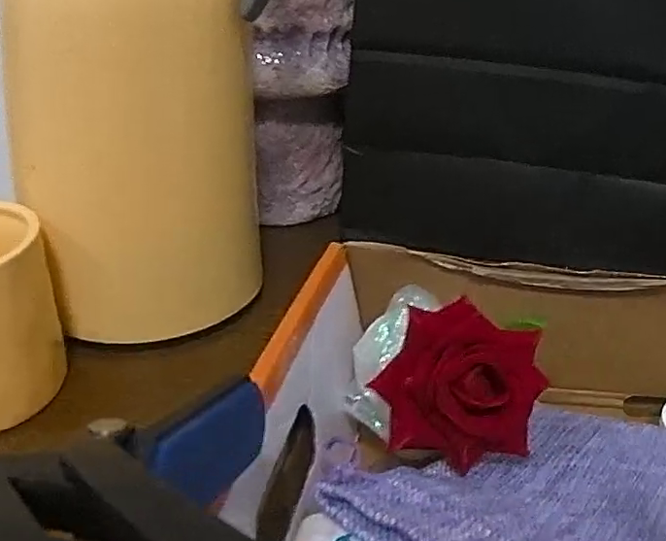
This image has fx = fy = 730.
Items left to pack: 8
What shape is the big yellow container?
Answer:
Roughly cylindrical.
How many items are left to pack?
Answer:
8 items.
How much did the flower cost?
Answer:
Can't tell from the photo.
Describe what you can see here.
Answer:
A red rose and a purple cloth lie in an open cardboard box on a dark brown surface, with yellow containers to the left and a black ridged panel behind.
If you stretched a string from the red rose at (461, 388) straight to the spot at (557, 368), how long would it be? A rough figure will do. Tell me briefly.
Answer:
approx 4 inches
What's the distance to the spot at (238, 172) from the camera position? A rough figure will do. Tell me briefly.
Answer:
The depth is 15 inches.
Which is closest to the camera between the spot at (652, 213) and the lilac knitted cloth at (529, 494)? Tell me briefly.
Answer:
The lilac knitted cloth at (529, 494) is closer.
Give the depth of the red rose at (461, 388) relative to the camera. A rough figure will do. Tell me briefly.
Answer:
Somewhere near 9 inches.
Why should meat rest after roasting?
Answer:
Resting helps the meat keep its juices when it is cut.
